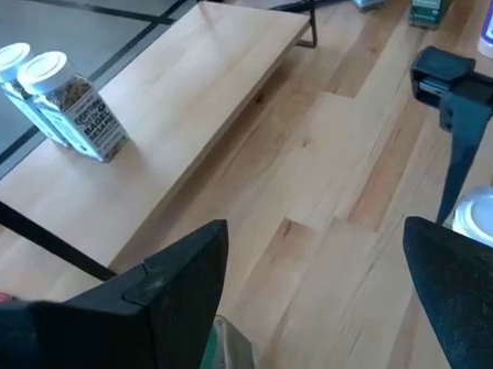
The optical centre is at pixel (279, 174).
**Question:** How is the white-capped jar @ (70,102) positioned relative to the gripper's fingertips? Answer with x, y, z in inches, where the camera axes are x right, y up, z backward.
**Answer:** -7.8, 3.3, -8.3

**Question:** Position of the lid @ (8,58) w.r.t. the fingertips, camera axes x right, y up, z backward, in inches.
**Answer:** -10.3, 4.9, -8.6

